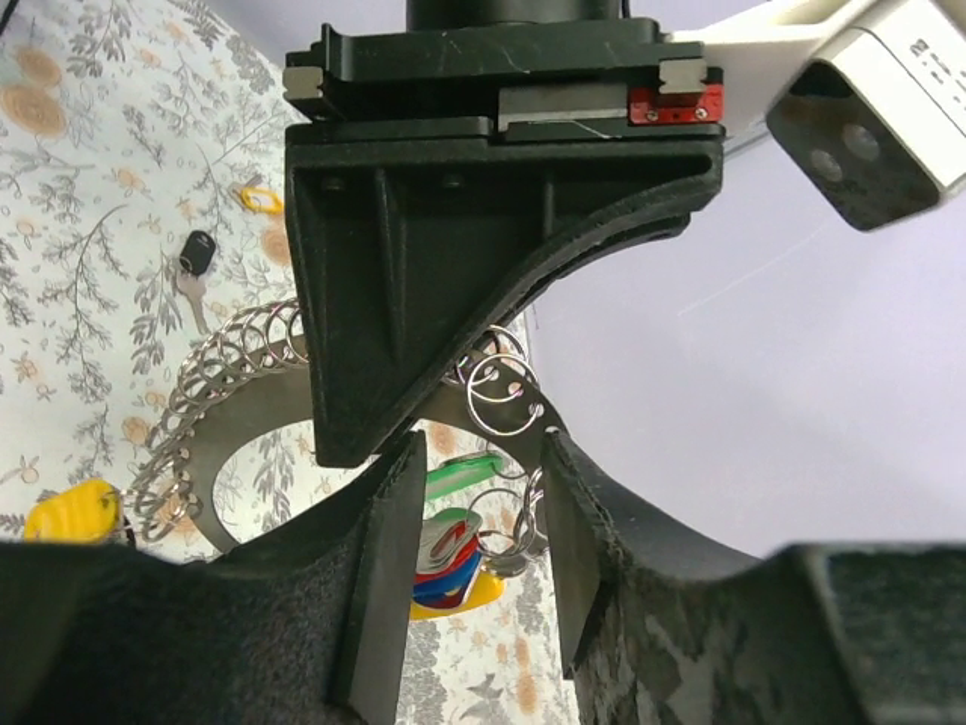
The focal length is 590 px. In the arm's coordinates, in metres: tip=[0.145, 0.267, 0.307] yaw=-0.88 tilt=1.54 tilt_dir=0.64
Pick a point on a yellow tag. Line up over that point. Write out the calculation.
Yellow tag: at (82, 514)
Where the gripper would land: (4, 618)
Error right in the picture: about -0.035 m (measured parallel to the ground, though from here the point appears right of the landing spot)
Error up in the picture: about 0.005 m
Picture right, in the arm's axes = (cos(yaw), sin(yaw)) = (cos(-0.88), sin(-0.88)) = (0.637, -0.771)
Picture up, in the arm's axes = (-sin(yaw), cos(yaw)) = (0.771, 0.637)
Move = error right * picture right + error up * picture up = -0.035 * (0.637, -0.771) + 0.005 * (0.771, 0.637) = (-0.018, 0.030) m
New position = tip + move = (0.145, 0.267) + (-0.018, 0.030) = (0.127, 0.297) m
Distance to move = sqrt((-0.018)^2 + 0.030^2) = 0.035 m
Lined up before the move (within 0.02 m)? 0.035 >= 0.02, so no
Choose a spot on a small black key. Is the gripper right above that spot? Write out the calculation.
Small black key: at (199, 249)
Where the gripper would land: (4, 618)
Error right in the picture: about 0.015 m
Error up in the picture: about 0.280 m
Picture right, in the arm's axes = (cos(yaw), sin(yaw)) = (cos(-0.88), sin(-0.88)) = (0.637, -0.771)
Picture up, in the arm's axes = (-sin(yaw), cos(yaw)) = (0.771, 0.637)
Move = error right * picture right + error up * picture up = 0.015 * (0.637, -0.771) + 0.280 * (0.771, 0.637) = (0.225, 0.167) m
New position = tip + move = (0.145, 0.267) + (0.225, 0.167) = (0.370, 0.434) m
Distance to move = sqrt(0.225^2 + 0.167^2) = 0.280 m
Lined up (within 0.02 m)? 0.280 >= 0.02, so no
